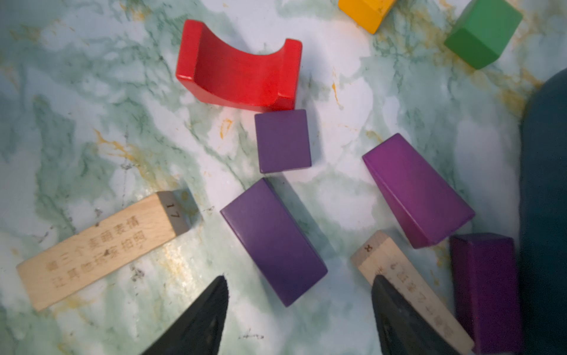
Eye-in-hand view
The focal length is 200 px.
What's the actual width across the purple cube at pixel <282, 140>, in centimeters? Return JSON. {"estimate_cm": 2.9}
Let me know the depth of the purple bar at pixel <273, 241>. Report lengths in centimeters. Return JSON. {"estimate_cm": 10.9}
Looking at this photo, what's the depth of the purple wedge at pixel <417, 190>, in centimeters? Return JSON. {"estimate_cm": 11.6}
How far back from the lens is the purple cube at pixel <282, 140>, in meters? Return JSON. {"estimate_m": 0.110}
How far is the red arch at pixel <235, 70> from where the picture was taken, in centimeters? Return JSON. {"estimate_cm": 11.1}
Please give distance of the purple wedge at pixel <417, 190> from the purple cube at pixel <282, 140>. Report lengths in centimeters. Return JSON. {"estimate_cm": 8.3}
